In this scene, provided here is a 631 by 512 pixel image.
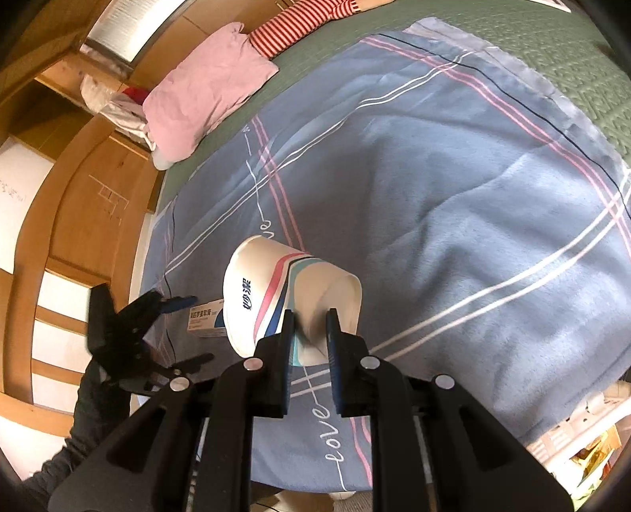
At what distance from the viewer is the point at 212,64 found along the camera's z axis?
0.588 m

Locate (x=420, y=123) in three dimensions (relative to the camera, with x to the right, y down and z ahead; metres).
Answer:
(0.128, -0.160, 0.245)

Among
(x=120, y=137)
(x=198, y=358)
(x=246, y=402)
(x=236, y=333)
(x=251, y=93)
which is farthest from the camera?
(x=120, y=137)

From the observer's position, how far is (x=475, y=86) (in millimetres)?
215

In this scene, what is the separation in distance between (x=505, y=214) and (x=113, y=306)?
423 millimetres

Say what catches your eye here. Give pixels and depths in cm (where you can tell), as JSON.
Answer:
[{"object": "white paper cup", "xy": [268, 298], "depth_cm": 13.8}, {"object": "pink pillow", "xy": [208, 89], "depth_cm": 59.9}, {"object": "box", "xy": [205, 319], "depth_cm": 31.8}, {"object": "green mat", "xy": [554, 49]}, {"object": "red striped garment", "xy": [299, 21]}]

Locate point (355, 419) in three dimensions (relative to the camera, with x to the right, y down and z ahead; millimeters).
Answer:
(37, 151, 187)

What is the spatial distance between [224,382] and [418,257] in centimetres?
19.1

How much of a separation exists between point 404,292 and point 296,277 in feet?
0.387

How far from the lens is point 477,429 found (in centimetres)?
4.5

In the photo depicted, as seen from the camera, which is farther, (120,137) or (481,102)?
(120,137)

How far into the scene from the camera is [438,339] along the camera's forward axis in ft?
0.570

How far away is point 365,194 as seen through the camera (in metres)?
0.263

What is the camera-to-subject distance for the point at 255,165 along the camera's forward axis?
413 mm

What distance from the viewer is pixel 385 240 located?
0.232 metres

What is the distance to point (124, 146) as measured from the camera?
0.714 meters

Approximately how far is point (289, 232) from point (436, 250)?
0.180 meters

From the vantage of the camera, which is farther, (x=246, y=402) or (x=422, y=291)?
(x=422, y=291)
